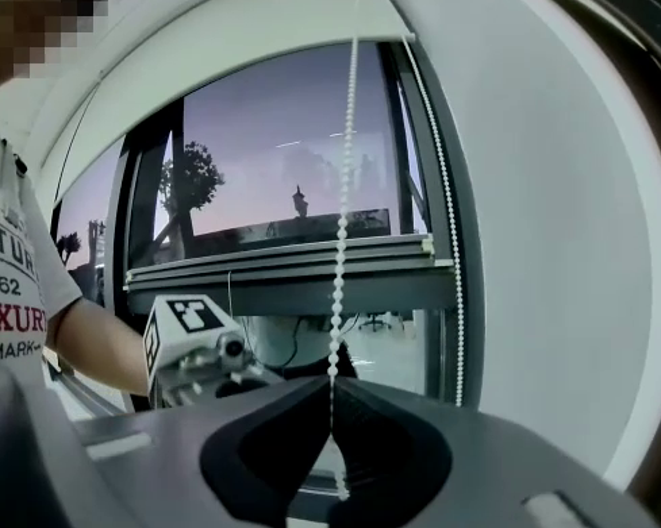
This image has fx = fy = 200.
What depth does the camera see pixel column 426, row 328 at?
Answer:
About 495 millimetres.
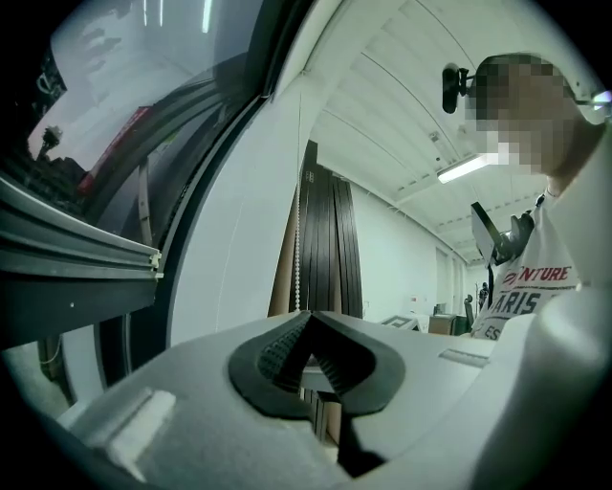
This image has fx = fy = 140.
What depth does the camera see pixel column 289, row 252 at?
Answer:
About 478 millimetres.
